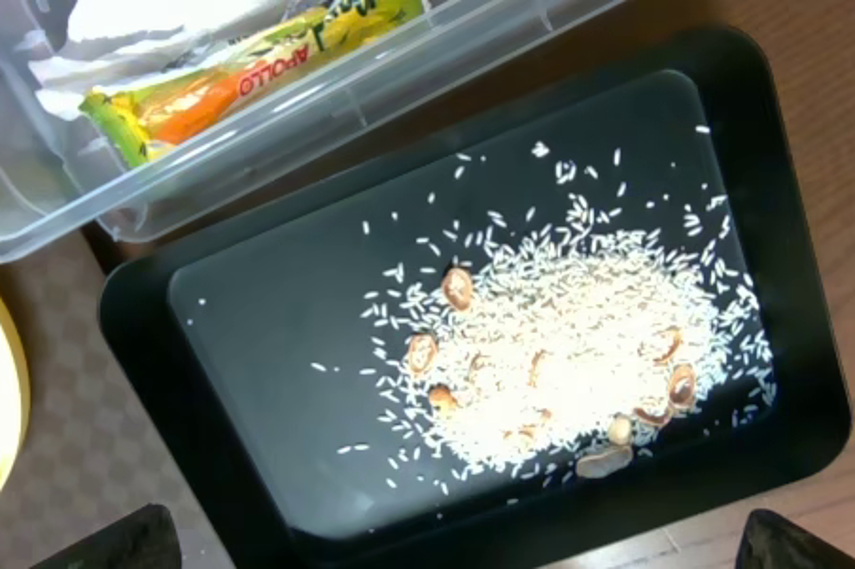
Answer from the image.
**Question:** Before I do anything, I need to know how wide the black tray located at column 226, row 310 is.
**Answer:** approximately 7.6 inches

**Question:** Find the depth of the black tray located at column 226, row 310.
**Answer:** approximately 11.0 inches

